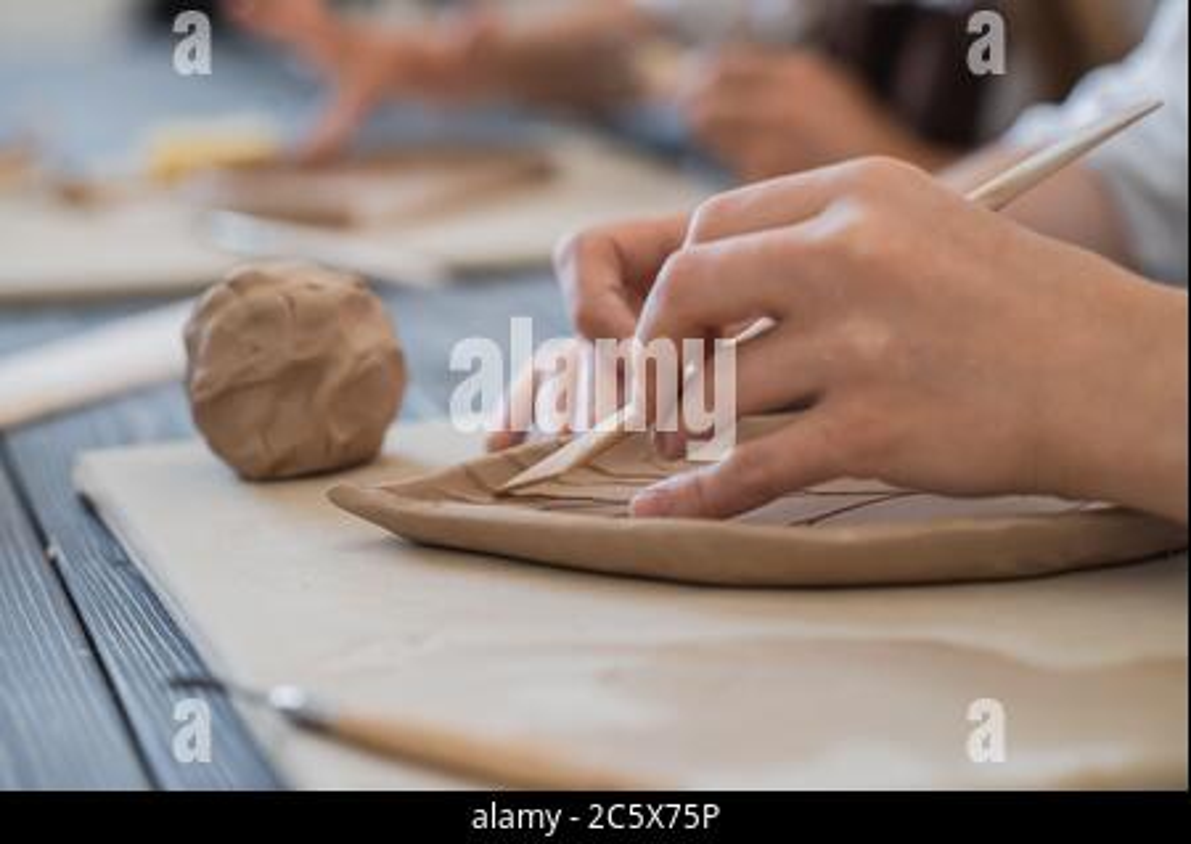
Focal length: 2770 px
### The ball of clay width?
about 0.065 m

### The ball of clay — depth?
about 0.778 m

